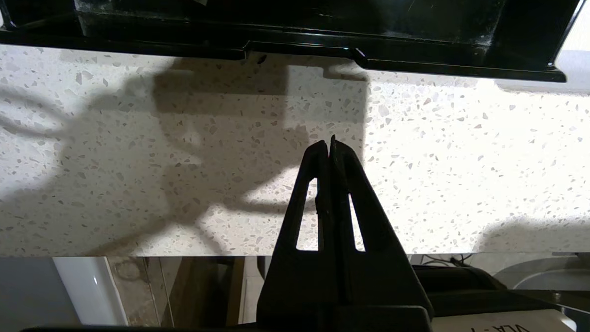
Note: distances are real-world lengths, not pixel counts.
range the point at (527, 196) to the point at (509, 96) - 8.2 centimeters
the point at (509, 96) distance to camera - 19.0 centimeters
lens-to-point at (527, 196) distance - 22.5 centimeters
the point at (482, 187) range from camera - 21.8 centimeters
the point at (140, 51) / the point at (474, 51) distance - 14.7 centimeters
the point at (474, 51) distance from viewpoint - 15.1 centimeters
